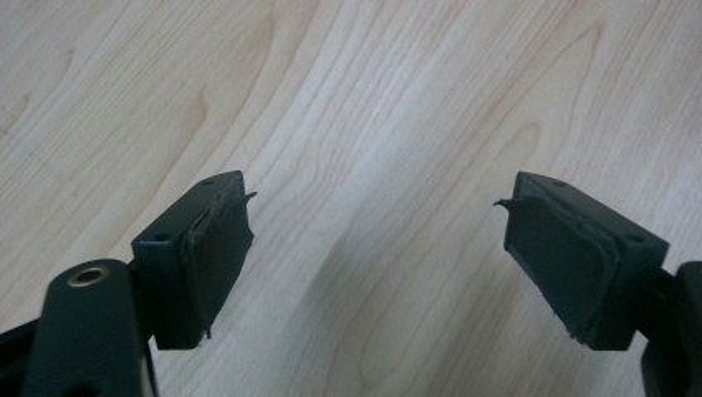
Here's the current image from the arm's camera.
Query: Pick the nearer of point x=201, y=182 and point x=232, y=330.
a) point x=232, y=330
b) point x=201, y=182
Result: b
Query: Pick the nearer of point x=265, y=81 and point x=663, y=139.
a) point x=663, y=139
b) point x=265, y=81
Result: a
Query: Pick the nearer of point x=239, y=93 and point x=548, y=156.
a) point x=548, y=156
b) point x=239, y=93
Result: a
